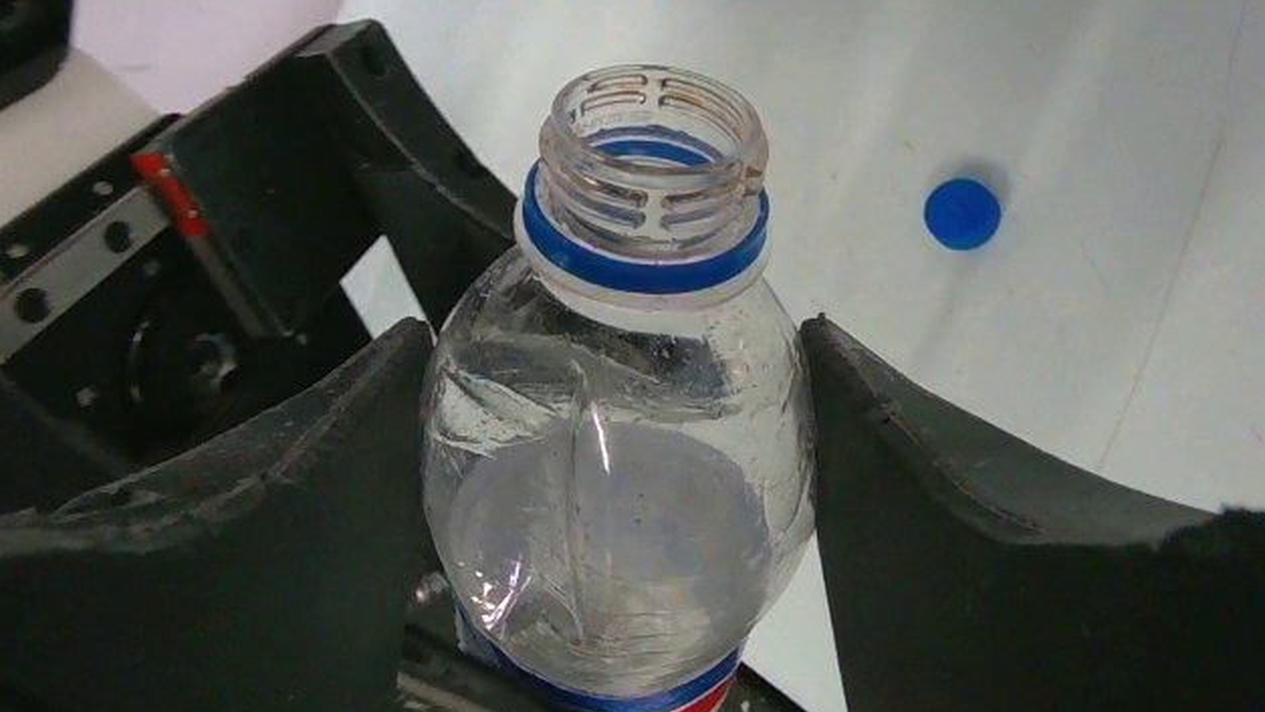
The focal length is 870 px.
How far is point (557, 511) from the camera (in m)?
0.12
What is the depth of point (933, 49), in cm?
41.2
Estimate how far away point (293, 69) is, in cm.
19.5
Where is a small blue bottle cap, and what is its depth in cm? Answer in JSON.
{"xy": [961, 210], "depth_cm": 37.9}
